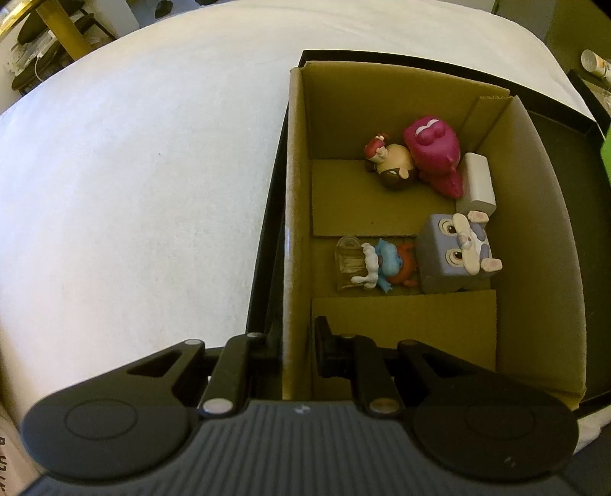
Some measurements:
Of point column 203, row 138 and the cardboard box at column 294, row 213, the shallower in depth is the cardboard box at column 294, row 213.
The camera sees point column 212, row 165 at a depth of 22.3 centimetres.
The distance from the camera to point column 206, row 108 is 24.6 centimetres.
